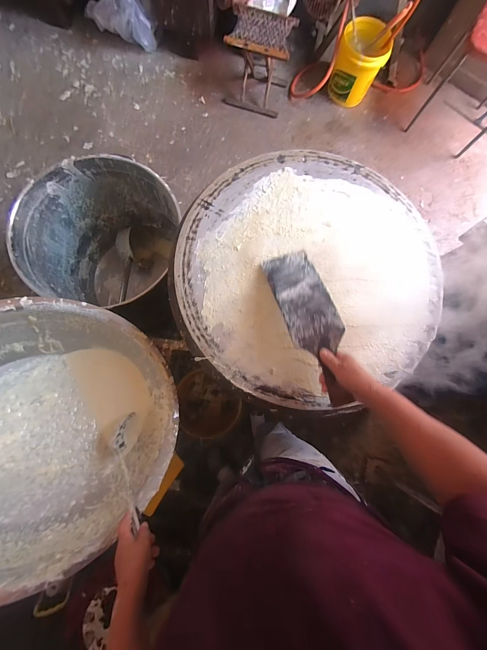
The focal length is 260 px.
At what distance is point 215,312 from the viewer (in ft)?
1.862

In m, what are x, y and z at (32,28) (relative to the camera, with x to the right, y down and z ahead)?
(-1.198, -1.681, 1.472)

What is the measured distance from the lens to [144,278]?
1312mm

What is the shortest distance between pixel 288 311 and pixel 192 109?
1.587 metres

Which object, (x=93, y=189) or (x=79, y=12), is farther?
(x=79, y=12)

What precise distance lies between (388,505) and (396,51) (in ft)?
8.470

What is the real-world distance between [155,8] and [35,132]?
906 mm

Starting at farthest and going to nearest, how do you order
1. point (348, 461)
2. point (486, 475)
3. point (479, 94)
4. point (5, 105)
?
1. point (479, 94)
2. point (5, 105)
3. point (348, 461)
4. point (486, 475)

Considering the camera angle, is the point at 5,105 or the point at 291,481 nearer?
the point at 291,481

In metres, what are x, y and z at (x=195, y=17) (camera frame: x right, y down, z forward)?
(-0.248, -1.604, 1.354)

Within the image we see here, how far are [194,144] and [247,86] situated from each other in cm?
49.4

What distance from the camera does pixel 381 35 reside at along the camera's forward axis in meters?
1.389

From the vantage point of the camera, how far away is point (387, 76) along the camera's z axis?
1600 millimetres

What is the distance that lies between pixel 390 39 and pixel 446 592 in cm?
217.6

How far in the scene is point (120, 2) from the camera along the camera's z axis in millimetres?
1306

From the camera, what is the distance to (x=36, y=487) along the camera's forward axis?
2.038 ft

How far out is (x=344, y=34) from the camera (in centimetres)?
138.0

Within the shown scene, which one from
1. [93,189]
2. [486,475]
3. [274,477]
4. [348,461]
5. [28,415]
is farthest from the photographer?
[348,461]

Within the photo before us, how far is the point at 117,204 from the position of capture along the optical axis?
1.084m

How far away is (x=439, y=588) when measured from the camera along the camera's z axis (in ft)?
0.580

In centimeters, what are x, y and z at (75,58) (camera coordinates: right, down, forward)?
(-96.5, -153.1, 149.2)

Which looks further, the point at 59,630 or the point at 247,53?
the point at 247,53

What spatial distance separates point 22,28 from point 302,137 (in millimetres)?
1687
